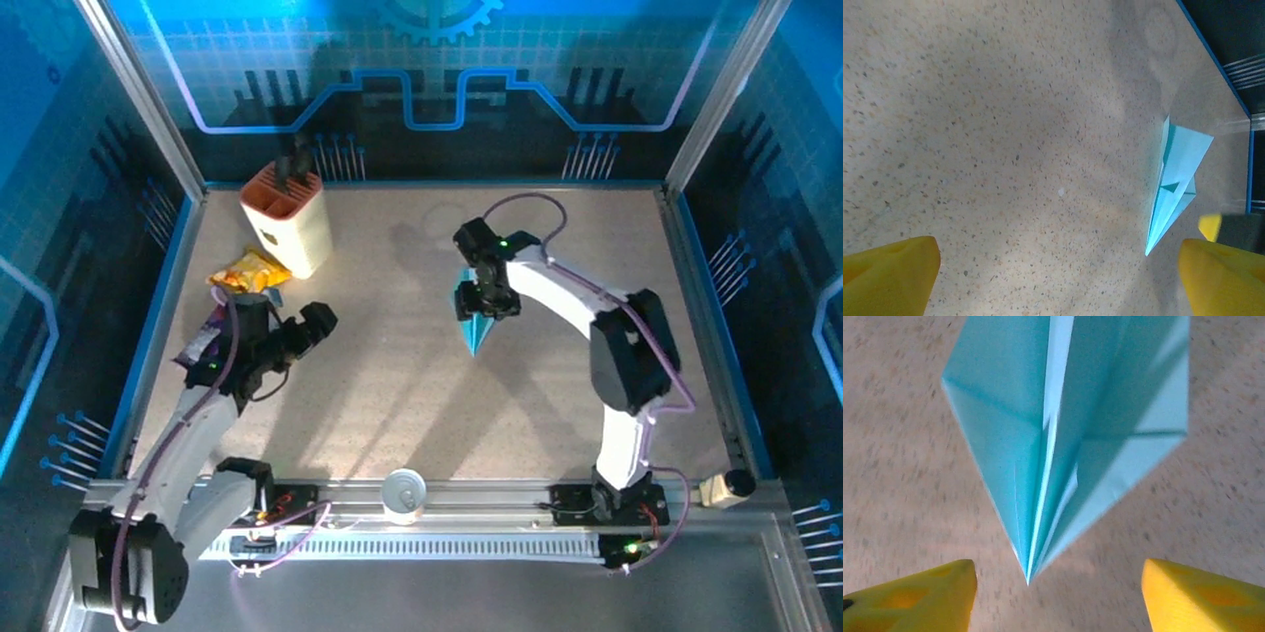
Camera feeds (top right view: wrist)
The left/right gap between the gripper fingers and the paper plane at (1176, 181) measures 17.7 centimeters to the right.
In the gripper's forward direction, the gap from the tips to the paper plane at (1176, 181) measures 26.1 centimeters.
